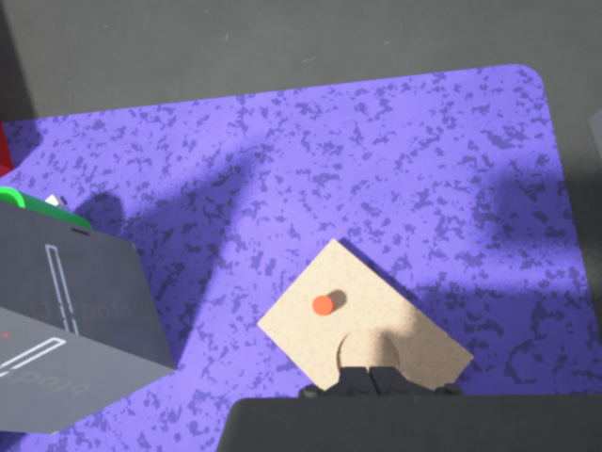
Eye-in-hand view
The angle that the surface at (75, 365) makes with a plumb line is 22 degrees.
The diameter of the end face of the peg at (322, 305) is 0.3 in.
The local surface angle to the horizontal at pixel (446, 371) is 0 degrees.
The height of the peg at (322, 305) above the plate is 0.6 in.
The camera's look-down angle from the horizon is 73 degrees.
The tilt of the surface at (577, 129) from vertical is 90 degrees.
